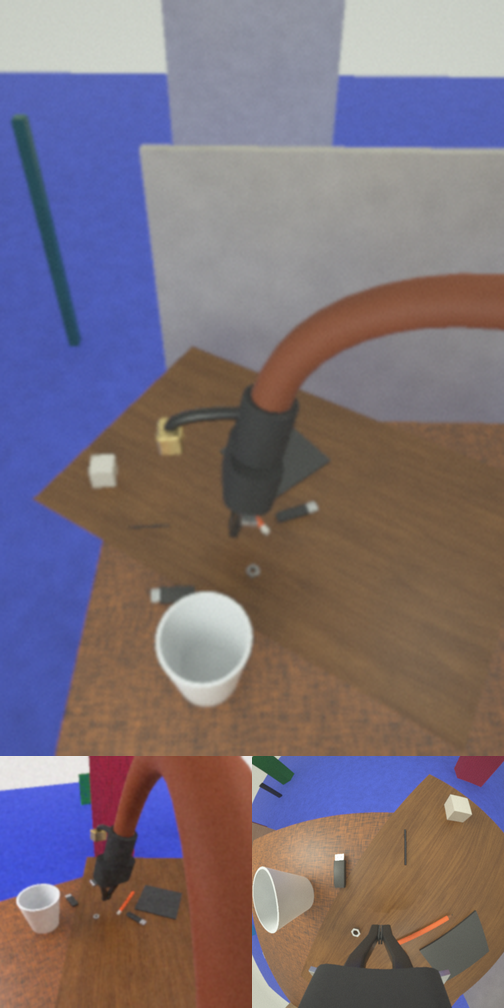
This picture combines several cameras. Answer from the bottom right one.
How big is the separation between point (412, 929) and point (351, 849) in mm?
144

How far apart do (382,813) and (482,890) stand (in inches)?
7.67

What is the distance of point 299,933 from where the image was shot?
19.6cm

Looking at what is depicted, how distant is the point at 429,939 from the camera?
152mm

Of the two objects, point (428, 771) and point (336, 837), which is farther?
point (428, 771)

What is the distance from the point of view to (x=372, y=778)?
0.960 metres

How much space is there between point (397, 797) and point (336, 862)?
1.118 m

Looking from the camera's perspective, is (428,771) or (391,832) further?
(428,771)

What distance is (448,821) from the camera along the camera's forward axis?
0.461ft

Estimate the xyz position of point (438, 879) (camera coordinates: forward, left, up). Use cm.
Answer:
(14.7, -8.2, 0.3)

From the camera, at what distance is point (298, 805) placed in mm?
1142

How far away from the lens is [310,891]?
0.172m

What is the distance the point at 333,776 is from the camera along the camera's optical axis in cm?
104.2

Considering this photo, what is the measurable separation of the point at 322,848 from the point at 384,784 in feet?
4.014

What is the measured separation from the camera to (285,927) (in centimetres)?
20.4

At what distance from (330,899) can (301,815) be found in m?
1.563

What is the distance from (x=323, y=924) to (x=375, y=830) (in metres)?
0.173

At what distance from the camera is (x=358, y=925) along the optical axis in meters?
0.170

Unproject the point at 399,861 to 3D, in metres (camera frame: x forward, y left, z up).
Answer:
(0.156, -0.028, 0.028)

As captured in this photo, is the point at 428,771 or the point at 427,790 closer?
the point at 427,790

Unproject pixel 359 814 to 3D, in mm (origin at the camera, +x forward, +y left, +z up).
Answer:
(164, 30, 104)
